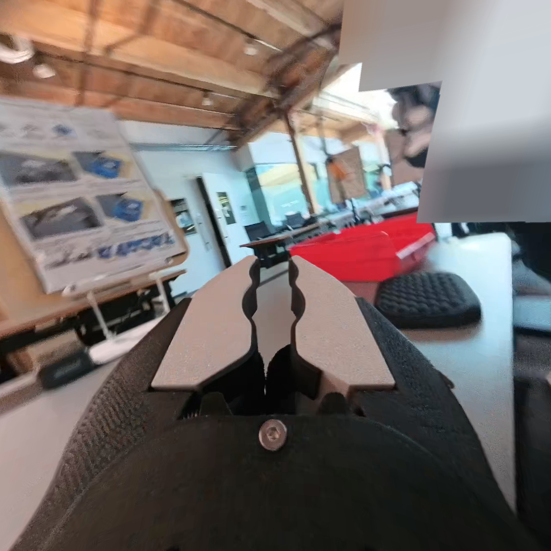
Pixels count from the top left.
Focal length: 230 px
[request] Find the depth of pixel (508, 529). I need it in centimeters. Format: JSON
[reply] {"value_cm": 4.1}
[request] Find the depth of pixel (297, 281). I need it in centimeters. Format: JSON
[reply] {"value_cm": 10.4}
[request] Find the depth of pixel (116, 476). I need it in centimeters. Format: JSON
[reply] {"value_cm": 4.4}
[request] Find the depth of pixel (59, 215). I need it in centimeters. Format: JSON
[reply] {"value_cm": 48.8}
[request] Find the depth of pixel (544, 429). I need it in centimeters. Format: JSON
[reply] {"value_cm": 15.7}
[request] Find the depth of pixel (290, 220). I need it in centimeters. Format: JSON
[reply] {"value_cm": 440.8}
